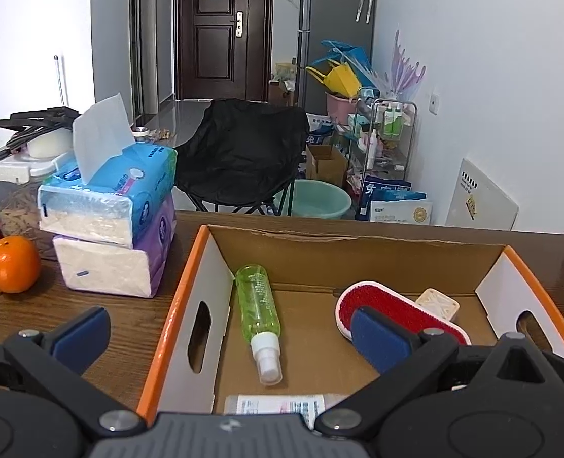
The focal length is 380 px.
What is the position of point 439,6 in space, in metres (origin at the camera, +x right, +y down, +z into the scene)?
(0.796, -1.040, 1.481)

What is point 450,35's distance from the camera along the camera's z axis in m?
1.43

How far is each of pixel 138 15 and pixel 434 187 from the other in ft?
9.96

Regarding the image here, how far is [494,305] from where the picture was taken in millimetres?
360

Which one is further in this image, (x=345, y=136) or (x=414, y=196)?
(x=345, y=136)

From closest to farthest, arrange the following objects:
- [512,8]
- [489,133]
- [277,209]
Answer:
[512,8] < [489,133] < [277,209]

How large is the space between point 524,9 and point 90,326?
1377 millimetres

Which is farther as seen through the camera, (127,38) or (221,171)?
(127,38)

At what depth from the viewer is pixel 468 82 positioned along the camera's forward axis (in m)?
1.33

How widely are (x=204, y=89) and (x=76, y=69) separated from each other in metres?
2.36

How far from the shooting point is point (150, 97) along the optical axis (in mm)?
3510

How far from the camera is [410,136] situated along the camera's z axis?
1.88 m

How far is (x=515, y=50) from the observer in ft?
3.25

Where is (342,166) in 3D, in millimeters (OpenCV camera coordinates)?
(358, -363, 2179)

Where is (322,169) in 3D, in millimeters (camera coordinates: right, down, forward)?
(234, -339, 2147)

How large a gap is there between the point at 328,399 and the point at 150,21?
3992 mm

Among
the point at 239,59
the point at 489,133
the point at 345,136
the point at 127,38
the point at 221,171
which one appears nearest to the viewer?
the point at 489,133

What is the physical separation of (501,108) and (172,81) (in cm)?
402.5

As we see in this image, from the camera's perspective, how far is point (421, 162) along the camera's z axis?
71.64 inches

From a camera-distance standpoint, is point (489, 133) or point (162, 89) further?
point (162, 89)

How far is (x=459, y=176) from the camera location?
4.655 feet

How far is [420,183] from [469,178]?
0.50 metres

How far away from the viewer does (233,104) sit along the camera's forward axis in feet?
5.28
